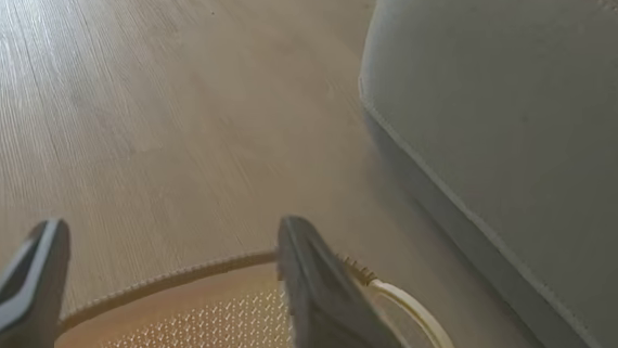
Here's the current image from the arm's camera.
Operator: Say which is more distant from the camera: the basket at (149, 338) or the spot at pixel (55, 79).
Robot: the spot at pixel (55, 79)
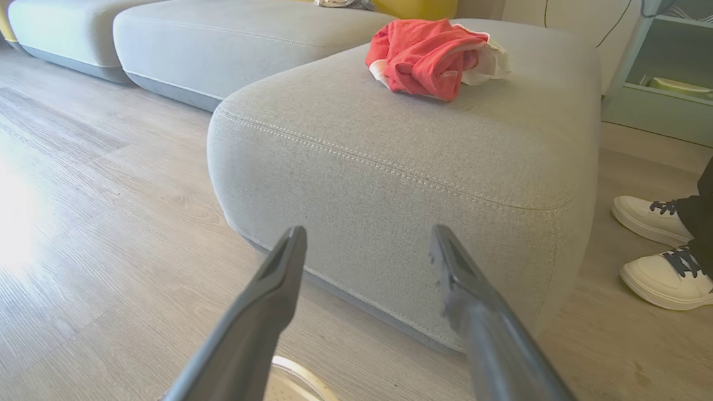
Operator: Say which is more distant from the camera: the seat at (386, 135) or the spot at pixel (415, 14).
Robot: the spot at pixel (415, 14)
